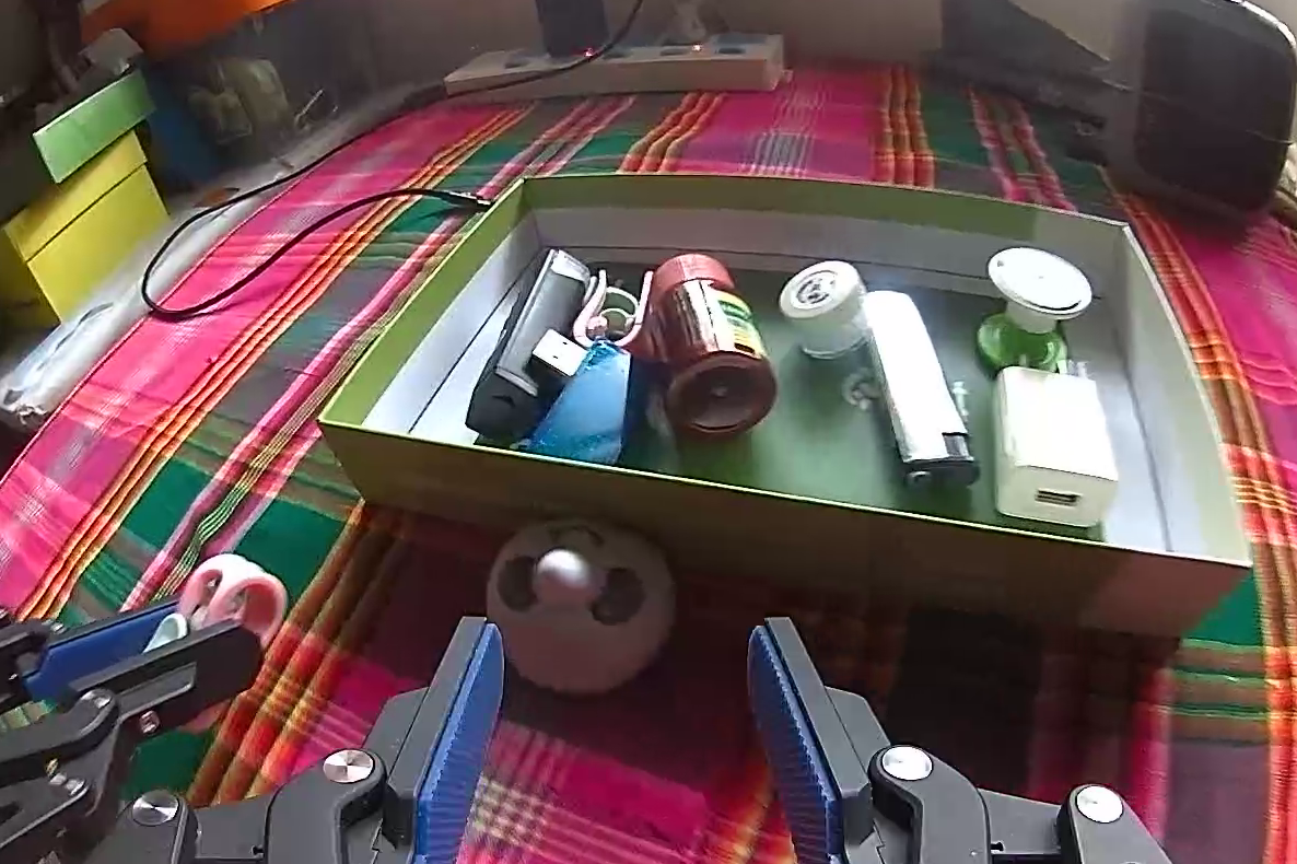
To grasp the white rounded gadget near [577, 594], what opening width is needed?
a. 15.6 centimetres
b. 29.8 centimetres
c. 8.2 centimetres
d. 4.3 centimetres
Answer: d.
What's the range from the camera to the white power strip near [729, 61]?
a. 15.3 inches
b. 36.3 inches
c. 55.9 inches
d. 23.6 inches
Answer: a.
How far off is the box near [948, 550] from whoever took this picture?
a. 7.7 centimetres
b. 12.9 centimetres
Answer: b.
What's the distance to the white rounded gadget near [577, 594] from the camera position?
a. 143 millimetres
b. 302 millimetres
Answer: a.
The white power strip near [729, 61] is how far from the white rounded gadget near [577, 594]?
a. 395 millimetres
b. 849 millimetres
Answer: a.
